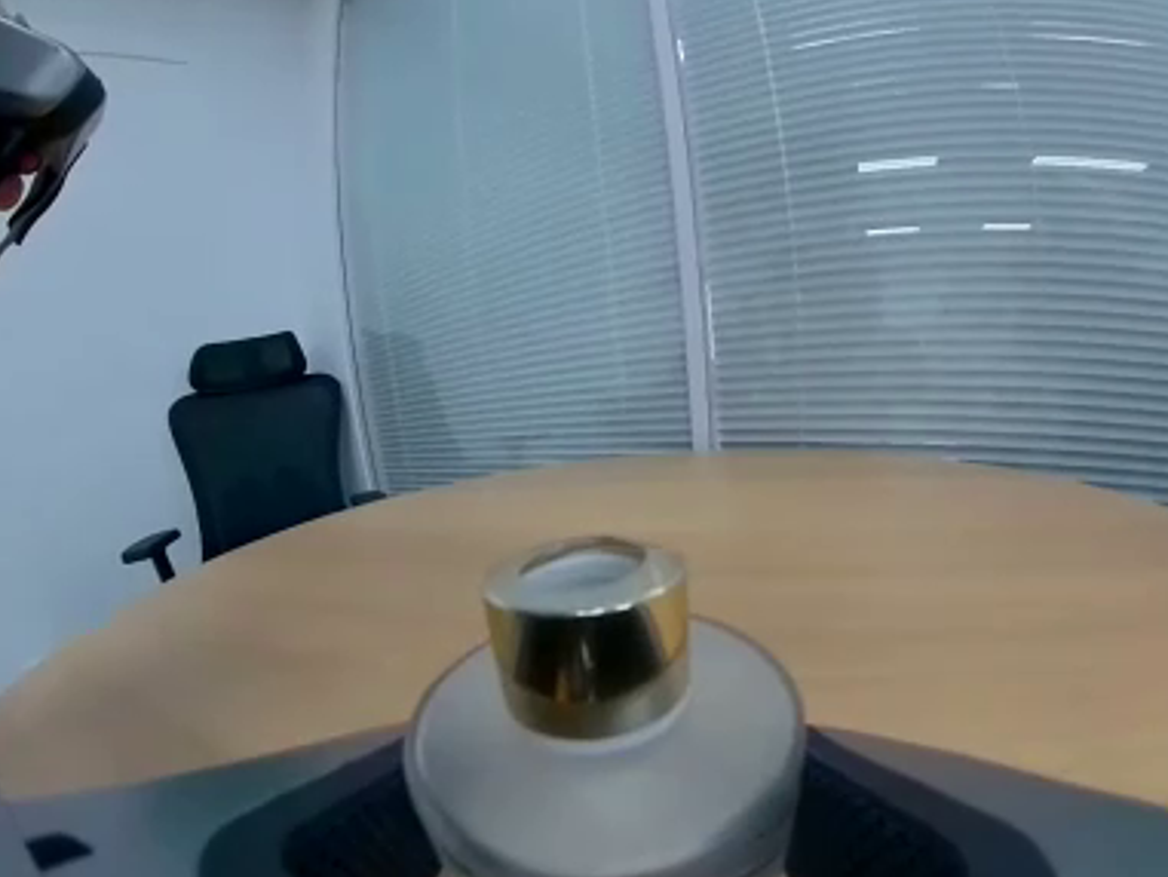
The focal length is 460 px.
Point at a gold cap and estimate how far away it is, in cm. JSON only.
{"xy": [590, 627], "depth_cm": 6.0}
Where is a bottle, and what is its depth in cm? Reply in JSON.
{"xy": [605, 777], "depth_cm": 6.2}
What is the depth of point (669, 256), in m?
0.772
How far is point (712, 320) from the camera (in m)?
0.767
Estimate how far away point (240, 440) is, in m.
1.132
